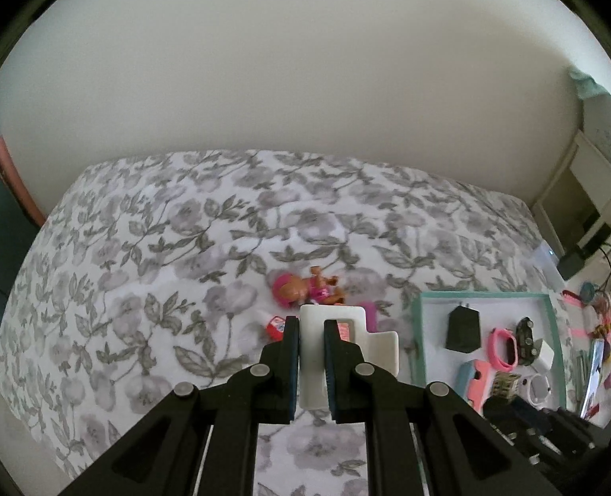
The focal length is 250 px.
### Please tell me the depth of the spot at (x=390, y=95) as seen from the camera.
Maybe 383 millimeters.

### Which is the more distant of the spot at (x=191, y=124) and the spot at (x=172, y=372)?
The more distant is the spot at (x=191, y=124).

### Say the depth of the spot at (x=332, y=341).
It's 96 millimeters away.

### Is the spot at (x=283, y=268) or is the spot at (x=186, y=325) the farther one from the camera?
I'd go with the spot at (x=283, y=268).

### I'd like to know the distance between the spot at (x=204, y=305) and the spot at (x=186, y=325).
~35 millimeters

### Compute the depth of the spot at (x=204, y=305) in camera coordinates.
Roughly 279 millimeters.

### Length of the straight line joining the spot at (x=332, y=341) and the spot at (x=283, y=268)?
Approximately 222 millimeters.

